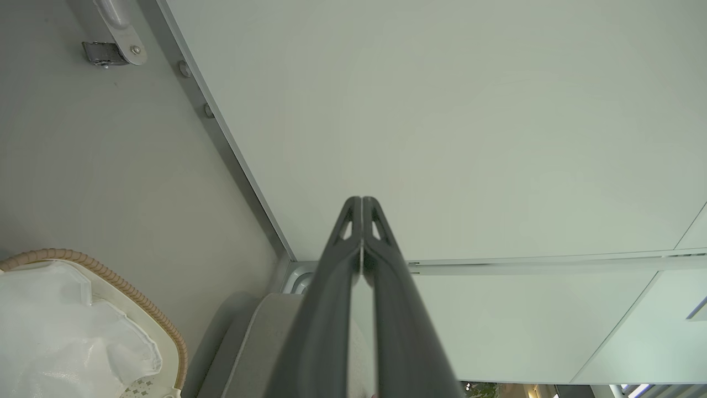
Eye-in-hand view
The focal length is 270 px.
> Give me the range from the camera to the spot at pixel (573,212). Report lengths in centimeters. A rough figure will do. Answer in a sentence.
The spot at pixel (573,212) sits 66 centimeters from the camera.
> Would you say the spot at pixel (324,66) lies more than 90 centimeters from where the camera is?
nope
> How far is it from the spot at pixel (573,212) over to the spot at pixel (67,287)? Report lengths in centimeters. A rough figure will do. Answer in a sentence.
The spot at pixel (573,212) and the spot at pixel (67,287) are 95 centimeters apart.
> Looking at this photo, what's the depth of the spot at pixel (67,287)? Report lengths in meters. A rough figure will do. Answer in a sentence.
The distance between the lens and the spot at pixel (67,287) is 0.29 meters.
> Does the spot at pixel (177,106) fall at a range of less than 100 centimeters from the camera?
yep
